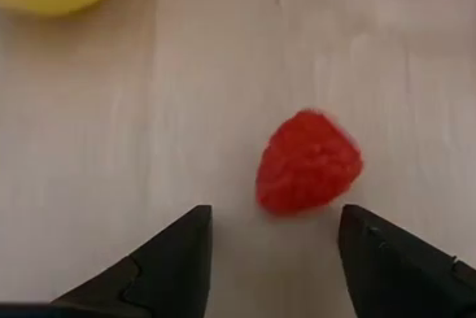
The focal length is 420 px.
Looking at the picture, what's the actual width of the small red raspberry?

Somewhere near 2.8cm.

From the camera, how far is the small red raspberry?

Looks like 9.8cm.

